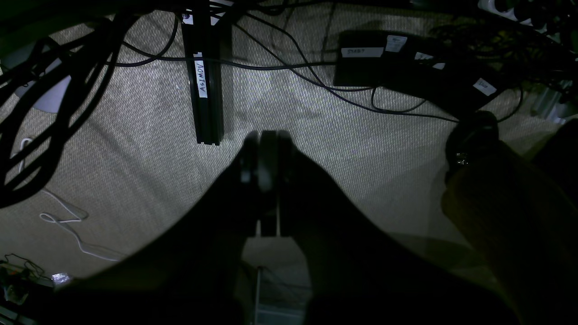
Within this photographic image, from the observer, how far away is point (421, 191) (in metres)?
0.861

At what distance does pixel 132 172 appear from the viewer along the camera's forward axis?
2.709ft

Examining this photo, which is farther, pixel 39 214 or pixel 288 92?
pixel 39 214

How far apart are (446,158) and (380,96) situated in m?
0.315

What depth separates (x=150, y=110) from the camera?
67.6 cm

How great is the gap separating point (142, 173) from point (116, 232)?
0.411 metres

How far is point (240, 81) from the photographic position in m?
0.615

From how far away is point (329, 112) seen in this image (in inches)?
26.21

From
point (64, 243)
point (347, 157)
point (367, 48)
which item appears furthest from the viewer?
point (64, 243)

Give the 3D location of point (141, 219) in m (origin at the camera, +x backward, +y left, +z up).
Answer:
(-0.987, 0.593, -0.227)

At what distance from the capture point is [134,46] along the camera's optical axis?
56.9cm

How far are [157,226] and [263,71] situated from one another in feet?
2.605

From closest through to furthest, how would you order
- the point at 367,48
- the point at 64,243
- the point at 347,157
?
1. the point at 367,48
2. the point at 347,157
3. the point at 64,243

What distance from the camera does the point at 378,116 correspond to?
0.673 meters

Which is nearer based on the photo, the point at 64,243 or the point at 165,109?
the point at 165,109

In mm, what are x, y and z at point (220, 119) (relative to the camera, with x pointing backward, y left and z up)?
(-668, 185, 116)

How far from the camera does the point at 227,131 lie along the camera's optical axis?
28.09 inches

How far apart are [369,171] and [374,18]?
0.446 meters

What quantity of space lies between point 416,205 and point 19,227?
1.621 m

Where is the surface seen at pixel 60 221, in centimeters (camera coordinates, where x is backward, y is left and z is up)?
(-100.0, 93.5, -24.0)

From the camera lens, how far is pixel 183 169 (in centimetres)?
81.3

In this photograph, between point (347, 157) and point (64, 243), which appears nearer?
point (347, 157)

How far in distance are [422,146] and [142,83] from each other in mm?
794
